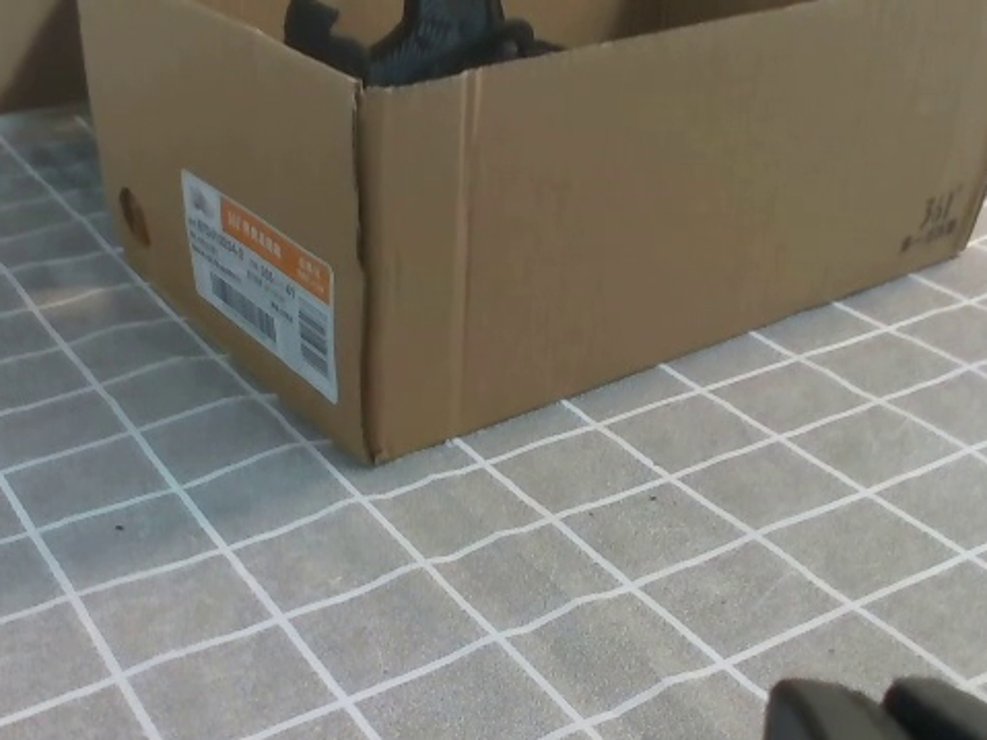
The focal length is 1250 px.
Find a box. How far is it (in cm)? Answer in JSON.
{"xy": [435, 260], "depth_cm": 38.8}
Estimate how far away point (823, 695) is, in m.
0.107
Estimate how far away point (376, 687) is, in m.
0.336
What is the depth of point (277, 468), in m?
0.424
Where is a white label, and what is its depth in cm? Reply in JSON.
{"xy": [275, 287], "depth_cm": 43.1}
